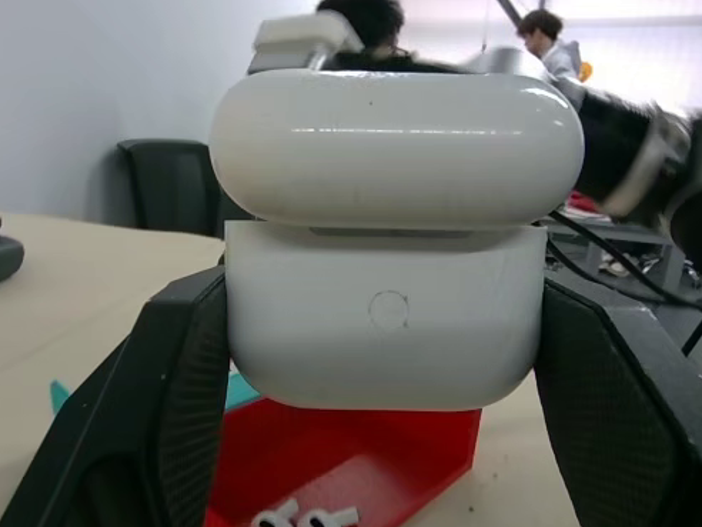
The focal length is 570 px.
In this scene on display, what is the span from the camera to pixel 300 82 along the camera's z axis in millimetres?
79

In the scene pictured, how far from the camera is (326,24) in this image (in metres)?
0.21

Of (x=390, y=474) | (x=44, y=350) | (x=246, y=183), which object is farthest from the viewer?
(x=44, y=350)

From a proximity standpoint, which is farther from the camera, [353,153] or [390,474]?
[390,474]

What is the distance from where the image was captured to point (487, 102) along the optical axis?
0.253ft

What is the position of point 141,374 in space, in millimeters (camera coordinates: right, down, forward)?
(-24, 13, 66)

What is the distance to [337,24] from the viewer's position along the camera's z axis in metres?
0.21

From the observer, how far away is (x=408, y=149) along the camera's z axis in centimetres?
7.5

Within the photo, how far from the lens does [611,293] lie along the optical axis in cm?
8.1

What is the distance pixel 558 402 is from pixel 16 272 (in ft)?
1.83

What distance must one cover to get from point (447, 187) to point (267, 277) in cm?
3.0

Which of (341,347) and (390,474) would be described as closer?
(341,347)

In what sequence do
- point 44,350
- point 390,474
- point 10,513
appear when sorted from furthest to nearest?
point 44,350
point 390,474
point 10,513

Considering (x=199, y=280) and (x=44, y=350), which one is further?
(x=44, y=350)

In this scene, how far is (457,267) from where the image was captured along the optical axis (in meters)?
0.08

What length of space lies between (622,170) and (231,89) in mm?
251

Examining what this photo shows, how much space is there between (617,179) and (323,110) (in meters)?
0.25

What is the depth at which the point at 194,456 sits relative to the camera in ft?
0.23

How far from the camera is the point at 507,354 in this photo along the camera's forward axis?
3.33 inches

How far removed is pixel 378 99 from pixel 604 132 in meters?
0.24

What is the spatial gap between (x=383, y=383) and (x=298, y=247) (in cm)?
2.4

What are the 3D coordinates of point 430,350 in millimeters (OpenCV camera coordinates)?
(12, 13, 84)

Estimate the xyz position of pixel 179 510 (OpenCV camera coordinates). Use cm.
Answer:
(-2.0, 2.9, 6.7)
